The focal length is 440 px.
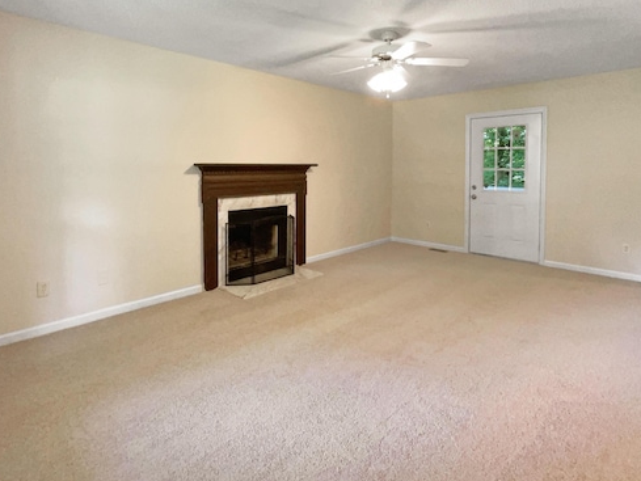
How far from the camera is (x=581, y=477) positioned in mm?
1810

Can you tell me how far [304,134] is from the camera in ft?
19.0

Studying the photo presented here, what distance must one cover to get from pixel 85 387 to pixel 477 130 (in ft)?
19.2

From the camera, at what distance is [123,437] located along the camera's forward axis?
6.67 feet

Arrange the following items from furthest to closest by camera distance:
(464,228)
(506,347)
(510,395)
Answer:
(464,228) > (506,347) > (510,395)

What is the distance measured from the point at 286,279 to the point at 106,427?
122 inches

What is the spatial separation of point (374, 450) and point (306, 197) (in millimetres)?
4162

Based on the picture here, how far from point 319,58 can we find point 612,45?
2.64 metres

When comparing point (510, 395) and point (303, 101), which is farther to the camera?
point (303, 101)

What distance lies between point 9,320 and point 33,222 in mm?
771

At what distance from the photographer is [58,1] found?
297 centimetres

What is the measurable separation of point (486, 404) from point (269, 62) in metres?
3.83

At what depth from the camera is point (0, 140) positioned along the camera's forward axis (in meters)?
3.12

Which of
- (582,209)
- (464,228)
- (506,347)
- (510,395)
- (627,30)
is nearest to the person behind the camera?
(510,395)

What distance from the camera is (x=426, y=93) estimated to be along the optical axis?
6.58 metres

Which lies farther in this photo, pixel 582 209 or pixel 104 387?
pixel 582 209

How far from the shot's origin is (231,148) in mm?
4842

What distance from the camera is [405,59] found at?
3.94 metres

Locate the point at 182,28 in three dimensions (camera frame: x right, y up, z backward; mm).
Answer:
(-1084, 1653, -3523)

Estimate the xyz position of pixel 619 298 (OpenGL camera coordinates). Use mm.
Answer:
(2913, -575, -4453)

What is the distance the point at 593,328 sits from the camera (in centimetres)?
361

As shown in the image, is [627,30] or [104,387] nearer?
[104,387]

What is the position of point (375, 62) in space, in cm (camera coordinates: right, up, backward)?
(47, 153, -397)
